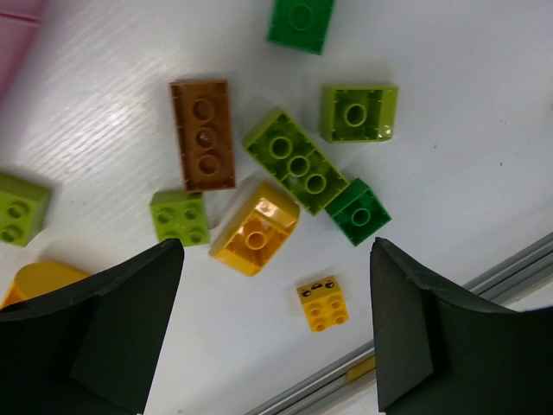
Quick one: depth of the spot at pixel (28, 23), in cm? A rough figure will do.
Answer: Estimated at 16 centimeters.
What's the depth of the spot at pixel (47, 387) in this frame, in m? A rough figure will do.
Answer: About 0.07 meters.
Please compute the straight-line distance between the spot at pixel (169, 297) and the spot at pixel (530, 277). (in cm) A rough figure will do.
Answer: About 32 centimeters, straight-line.
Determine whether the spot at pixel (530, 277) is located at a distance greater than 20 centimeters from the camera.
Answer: Yep.
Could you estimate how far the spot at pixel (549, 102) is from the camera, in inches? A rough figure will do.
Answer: 9 inches or so.
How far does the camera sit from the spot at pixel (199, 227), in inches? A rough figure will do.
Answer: It's 8 inches away.
